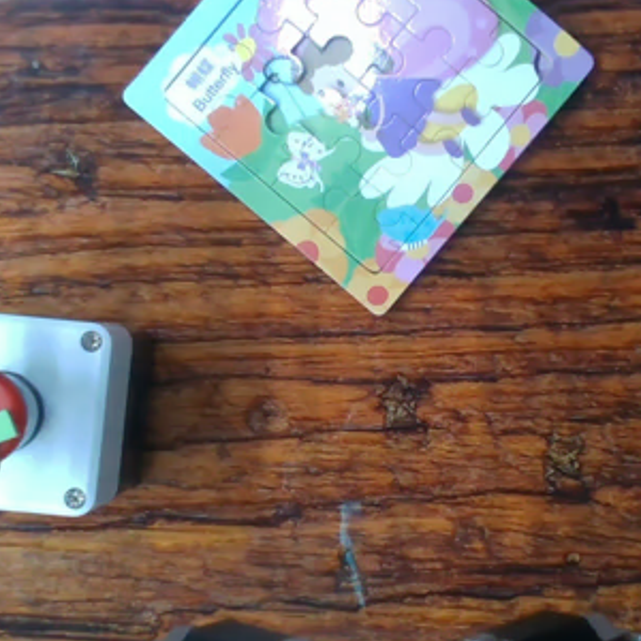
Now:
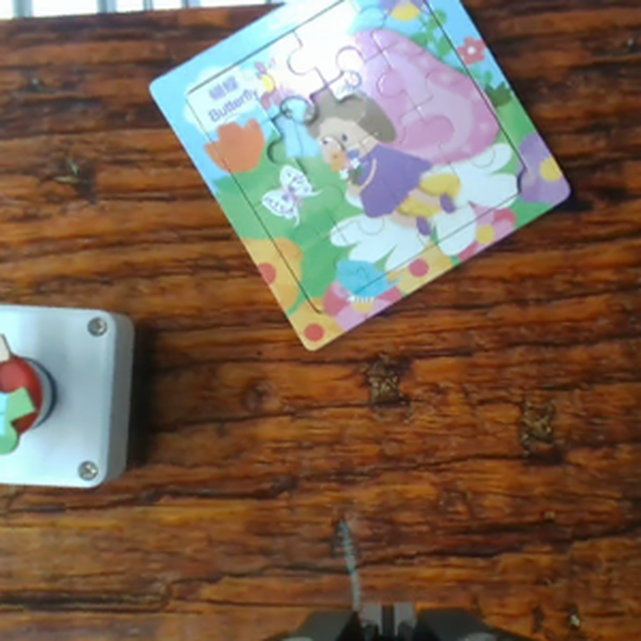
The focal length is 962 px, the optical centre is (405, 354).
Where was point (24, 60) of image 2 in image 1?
[24, 41]
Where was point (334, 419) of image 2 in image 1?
[345, 444]
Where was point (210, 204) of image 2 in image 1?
[220, 203]
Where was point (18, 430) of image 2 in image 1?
out of view
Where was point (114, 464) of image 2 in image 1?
[104, 491]
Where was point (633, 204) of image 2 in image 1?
out of view
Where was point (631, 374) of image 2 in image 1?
out of view
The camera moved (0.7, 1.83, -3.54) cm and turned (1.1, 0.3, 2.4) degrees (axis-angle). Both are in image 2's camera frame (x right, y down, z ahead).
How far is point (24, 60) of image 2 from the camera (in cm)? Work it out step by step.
Match in image 1: (24, 41)
Lens distortion: small
Corrected for the turn = (24, 41) rotated by (-1.1, -0.3, -2.4) degrees = (8, 77)
Disparity in y = 77 - 60 = 17 px
Pixels from centre = 77 - 354 = -277 px
Depth = (focal length * move down - pixels from centre * move ahead) / disparity = (962 * 1.83 - (-277) * (-3.54)) / 17 = (1760.46 - 980.58) / 17 = 779.88 / 17 = 45.9 cm
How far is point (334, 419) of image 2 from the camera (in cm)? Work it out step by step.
Match in image 1: (345, 444)
Lens distortion: small
Corrected for the turn = (345, 444) rotated by (-1.1, -0.3, -2.4) degrees = (344, 465)
Disparity in y = 465 - 419 = 46 px
Pixels from centre = 465 - 354 = 111 px
Depth = (focal length * move down - pixels from centre * move ahead) / disparity = (962 * 1.83 - 111 * (-3.54)) / 46 = (1760.46 - (-392.94)) / 46 = 2153.4 / 46 = 46.8 cm
